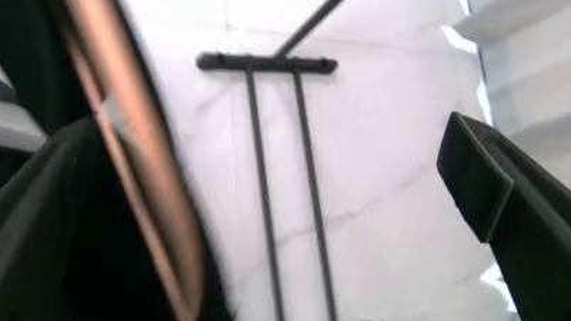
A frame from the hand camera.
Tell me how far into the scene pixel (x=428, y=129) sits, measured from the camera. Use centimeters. 145.4 cm
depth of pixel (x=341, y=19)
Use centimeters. 140.3 cm
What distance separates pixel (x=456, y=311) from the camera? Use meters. 1.355 m
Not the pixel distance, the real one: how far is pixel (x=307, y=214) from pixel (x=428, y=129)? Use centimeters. 50.3 cm
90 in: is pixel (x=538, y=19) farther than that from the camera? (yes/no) no
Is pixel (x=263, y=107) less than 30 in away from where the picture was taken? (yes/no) no
